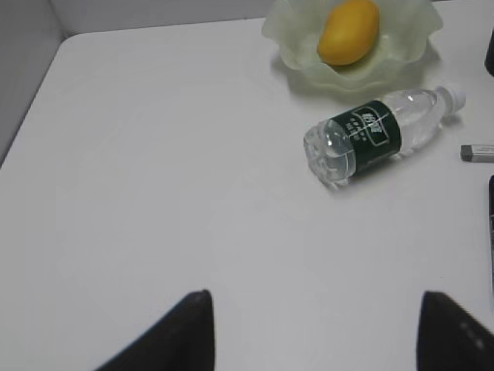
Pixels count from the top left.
If you convert top-origin pixel y to y-up coordinates using y' = height - y, which has the smaller y', the yellow mango or the bottle @ (x=398, y=122)?
Answer: The bottle
From the viewpoint of someone looking out from the camera, is the yellow mango on their right or left?
Answer: Right
Turning the picture 90 degrees clockwise into portrait, which half would hold the yellow mango, the top or bottom?
Answer: Bottom
